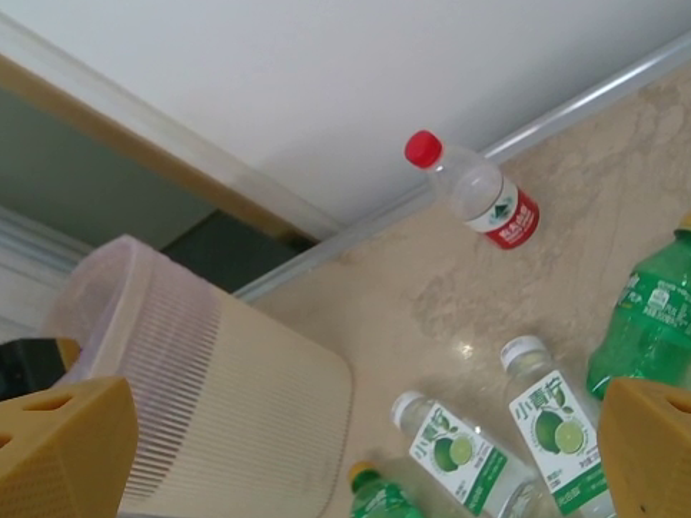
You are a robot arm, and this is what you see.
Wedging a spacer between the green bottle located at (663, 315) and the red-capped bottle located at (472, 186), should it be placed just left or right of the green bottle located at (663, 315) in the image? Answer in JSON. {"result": "left"}
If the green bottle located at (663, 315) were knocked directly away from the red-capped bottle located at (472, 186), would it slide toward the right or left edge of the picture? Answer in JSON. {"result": "right"}
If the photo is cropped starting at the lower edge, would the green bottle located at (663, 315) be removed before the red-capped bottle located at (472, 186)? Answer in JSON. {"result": "yes"}
